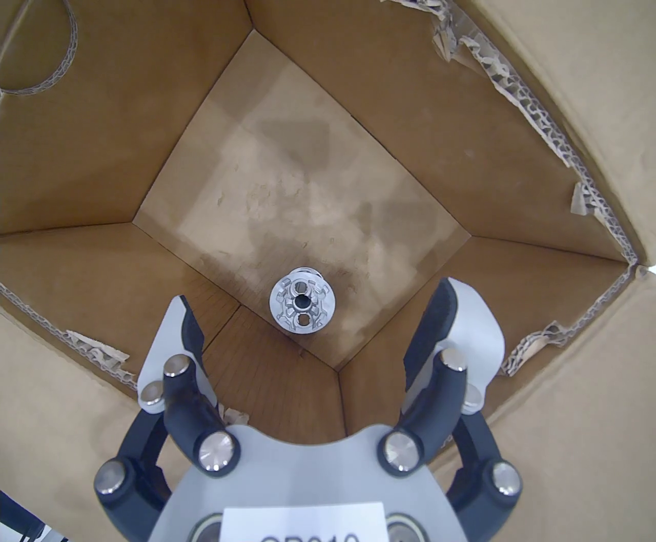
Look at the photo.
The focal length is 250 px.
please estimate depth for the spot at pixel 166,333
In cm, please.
9.2 cm.
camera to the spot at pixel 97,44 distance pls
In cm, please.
12.2 cm.
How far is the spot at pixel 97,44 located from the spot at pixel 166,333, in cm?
17.0 cm.
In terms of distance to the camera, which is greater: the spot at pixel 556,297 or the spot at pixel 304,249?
The spot at pixel 304,249.
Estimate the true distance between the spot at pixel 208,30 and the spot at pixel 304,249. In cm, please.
20.0 cm.
